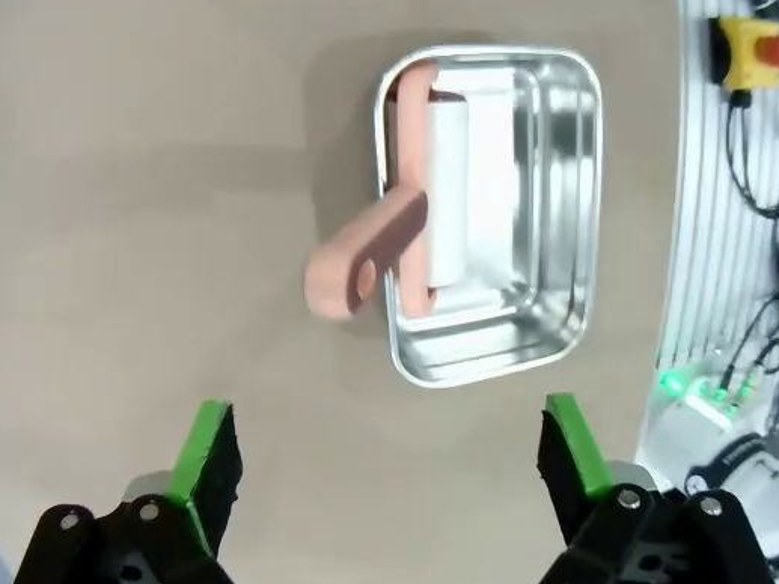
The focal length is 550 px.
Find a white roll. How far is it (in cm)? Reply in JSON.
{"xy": [448, 115], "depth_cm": 26.8}
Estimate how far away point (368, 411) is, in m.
0.371
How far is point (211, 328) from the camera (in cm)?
32.3
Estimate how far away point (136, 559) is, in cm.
8.9
